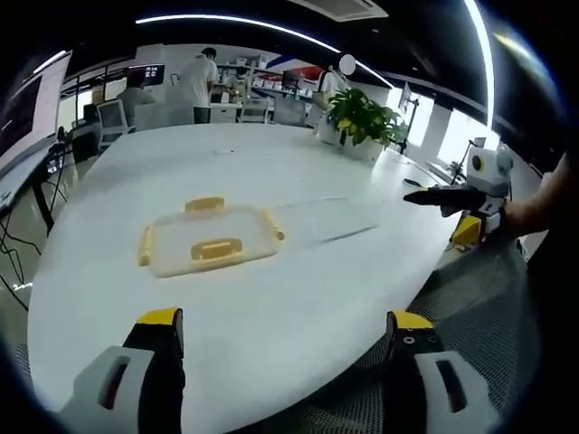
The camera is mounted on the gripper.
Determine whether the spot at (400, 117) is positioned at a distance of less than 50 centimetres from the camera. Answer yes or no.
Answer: no
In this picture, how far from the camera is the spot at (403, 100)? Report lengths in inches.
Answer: It's about 59.6 inches away.
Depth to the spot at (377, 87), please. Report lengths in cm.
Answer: The depth is 468.8 centimetres.
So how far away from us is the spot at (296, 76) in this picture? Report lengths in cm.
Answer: It's roughly 347.4 centimetres from the lens.
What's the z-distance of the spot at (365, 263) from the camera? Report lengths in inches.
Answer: Estimated at 10.7 inches.
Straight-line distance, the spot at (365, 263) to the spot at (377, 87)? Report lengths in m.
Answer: roughly 7.066 metres
